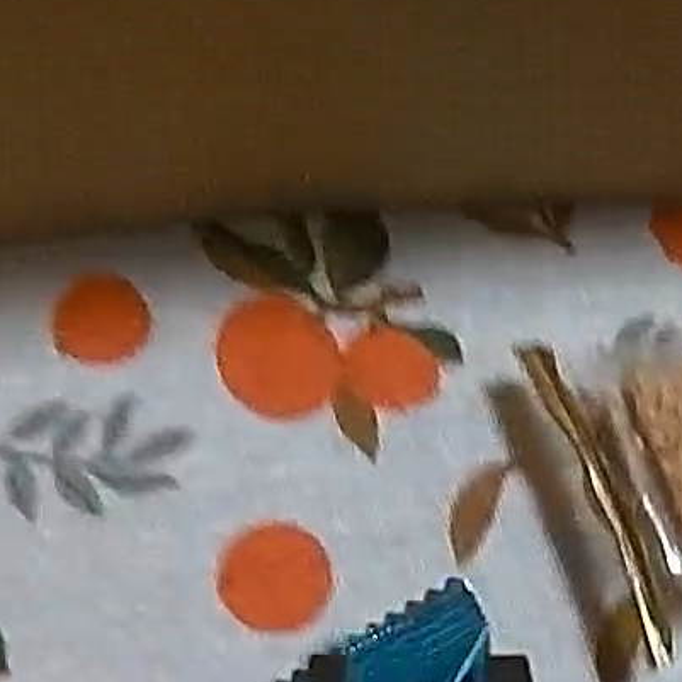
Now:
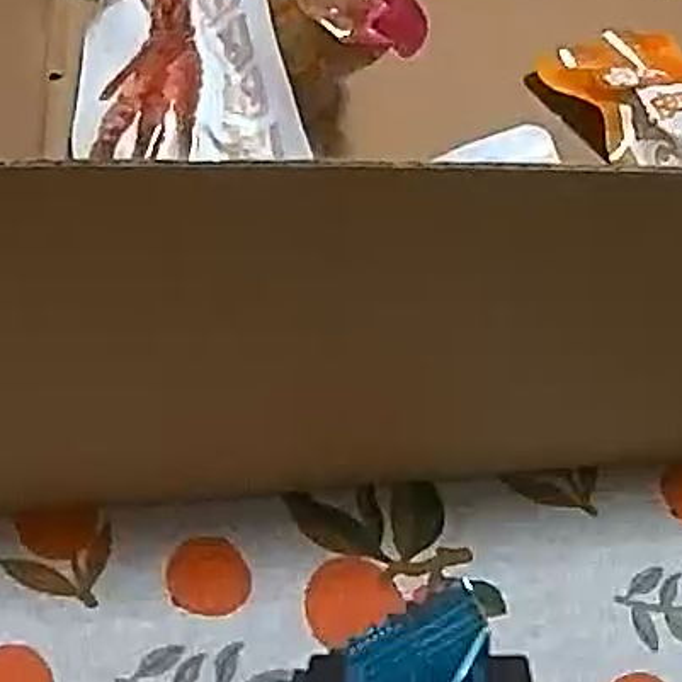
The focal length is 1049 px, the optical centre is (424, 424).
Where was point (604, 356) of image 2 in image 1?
[573, 26]
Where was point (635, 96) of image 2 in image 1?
out of view
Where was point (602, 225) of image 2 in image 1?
out of view
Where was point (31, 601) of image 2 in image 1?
out of view
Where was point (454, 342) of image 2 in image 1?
out of view
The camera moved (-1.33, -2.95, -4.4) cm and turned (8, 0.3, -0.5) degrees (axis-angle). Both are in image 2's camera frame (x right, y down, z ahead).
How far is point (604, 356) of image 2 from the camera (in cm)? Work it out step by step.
Same point in image 1: (573, 26)
Lens distortion: too large to triangulate
Depth by eye ≈ 22.2 cm
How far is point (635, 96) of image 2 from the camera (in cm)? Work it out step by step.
Same point in image 1: out of view, so can't triangulate
Depth by eye ≈ 34.7 cm
